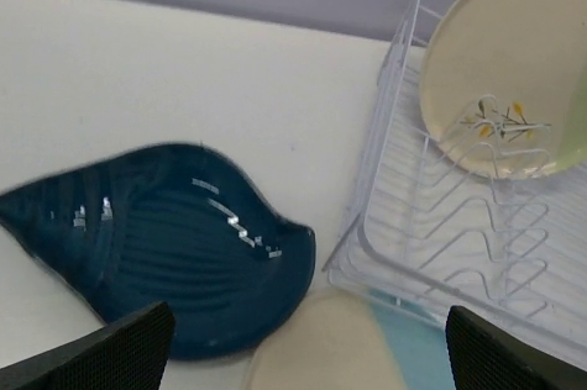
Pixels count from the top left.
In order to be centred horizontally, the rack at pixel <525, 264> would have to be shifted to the left.
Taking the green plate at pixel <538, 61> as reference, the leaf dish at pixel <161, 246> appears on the left side in the photo.
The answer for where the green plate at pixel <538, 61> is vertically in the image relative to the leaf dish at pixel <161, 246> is up.
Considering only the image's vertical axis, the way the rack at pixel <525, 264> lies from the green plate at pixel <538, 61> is down.
